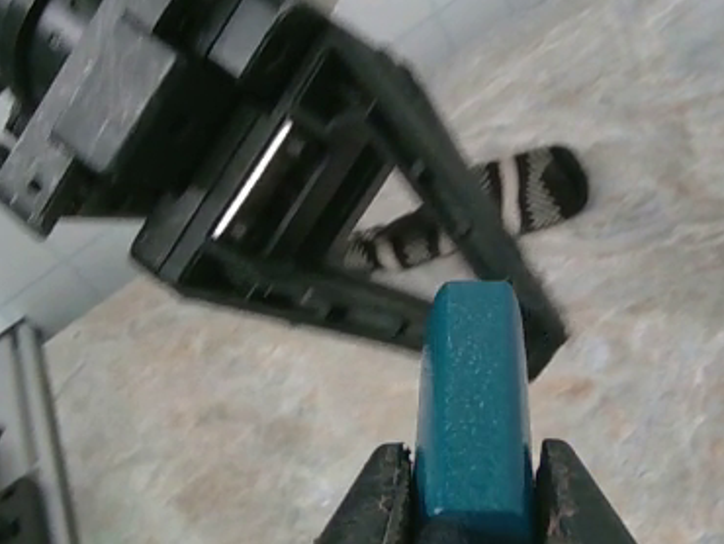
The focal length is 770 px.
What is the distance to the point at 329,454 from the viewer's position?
0.46m

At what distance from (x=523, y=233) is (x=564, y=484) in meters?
0.45

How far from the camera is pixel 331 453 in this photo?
0.46 meters

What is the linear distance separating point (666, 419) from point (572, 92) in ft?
1.06

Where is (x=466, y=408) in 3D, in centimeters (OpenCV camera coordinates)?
(1.2, 1.5, 8.6)

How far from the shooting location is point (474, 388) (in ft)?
0.29

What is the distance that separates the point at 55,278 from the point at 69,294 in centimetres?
2.1

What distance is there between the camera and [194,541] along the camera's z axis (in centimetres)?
46.3

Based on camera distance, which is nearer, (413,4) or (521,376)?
(521,376)

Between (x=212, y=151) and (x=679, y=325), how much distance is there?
0.32 m

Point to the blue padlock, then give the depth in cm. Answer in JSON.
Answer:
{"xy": [470, 402], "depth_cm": 8.6}

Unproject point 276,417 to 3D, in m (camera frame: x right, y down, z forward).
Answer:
(-0.052, 0.091, 0.503)

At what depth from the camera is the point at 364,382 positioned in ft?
1.60

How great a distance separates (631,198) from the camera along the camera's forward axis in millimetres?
489

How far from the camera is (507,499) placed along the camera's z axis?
0.252ft

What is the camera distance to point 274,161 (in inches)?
6.23

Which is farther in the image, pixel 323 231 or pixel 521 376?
pixel 323 231

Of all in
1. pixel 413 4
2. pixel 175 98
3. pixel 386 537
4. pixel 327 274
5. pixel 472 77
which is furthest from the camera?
pixel 413 4
